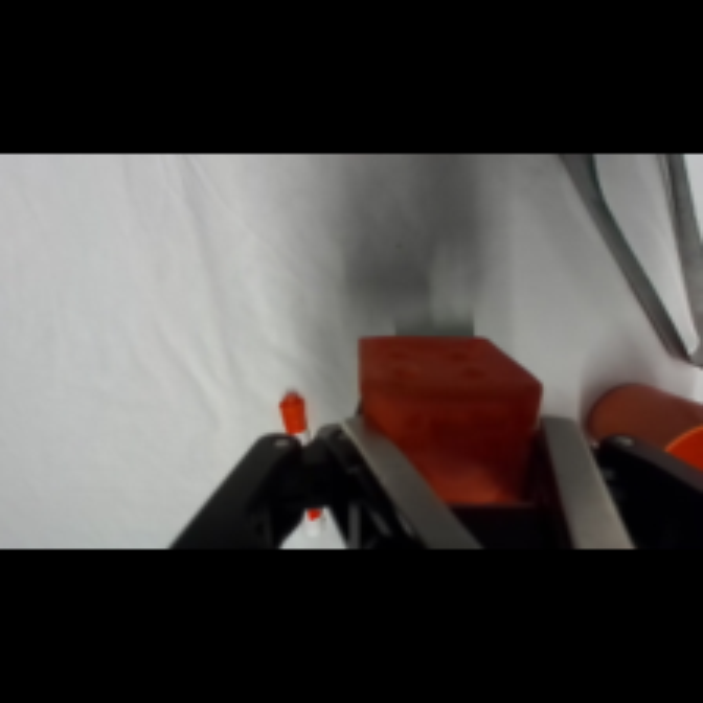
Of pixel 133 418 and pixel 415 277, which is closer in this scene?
pixel 415 277

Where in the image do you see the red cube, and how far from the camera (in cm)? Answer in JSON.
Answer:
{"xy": [450, 412], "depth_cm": 11.3}

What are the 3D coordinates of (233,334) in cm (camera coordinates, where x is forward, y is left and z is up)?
(28.7, 9.0, 1.7)

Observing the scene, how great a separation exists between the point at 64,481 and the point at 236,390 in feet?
0.600

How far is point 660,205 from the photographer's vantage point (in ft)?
0.817

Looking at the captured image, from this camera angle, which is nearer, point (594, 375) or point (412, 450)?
point (412, 450)

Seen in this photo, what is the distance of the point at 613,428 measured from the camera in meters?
0.259

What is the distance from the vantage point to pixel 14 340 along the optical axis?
29.8 cm

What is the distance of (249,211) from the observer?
26.3 centimetres

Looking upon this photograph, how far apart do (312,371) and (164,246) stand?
0.140 metres

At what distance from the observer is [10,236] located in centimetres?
27.7

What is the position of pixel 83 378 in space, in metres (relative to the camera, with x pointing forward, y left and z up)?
(0.303, 0.216, -0.018)

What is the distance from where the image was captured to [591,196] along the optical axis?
24.7 centimetres

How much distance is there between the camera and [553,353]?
27.9 cm

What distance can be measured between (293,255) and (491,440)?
0.201 m

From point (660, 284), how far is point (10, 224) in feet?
1.517

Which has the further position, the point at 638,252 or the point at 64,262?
the point at 64,262

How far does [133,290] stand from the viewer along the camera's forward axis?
28.2 cm
